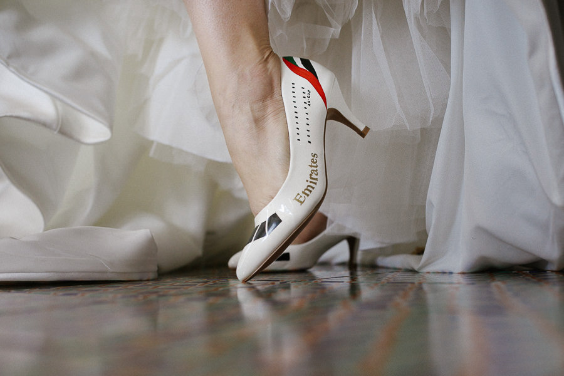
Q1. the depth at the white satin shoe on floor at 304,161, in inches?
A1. 24.2 in

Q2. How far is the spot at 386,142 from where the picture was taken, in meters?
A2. 0.721 m

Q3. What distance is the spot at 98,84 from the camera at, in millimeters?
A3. 720 mm

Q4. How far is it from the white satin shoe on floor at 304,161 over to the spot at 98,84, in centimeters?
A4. 26.8 cm

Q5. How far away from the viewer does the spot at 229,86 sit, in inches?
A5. 25.7 in

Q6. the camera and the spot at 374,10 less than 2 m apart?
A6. yes

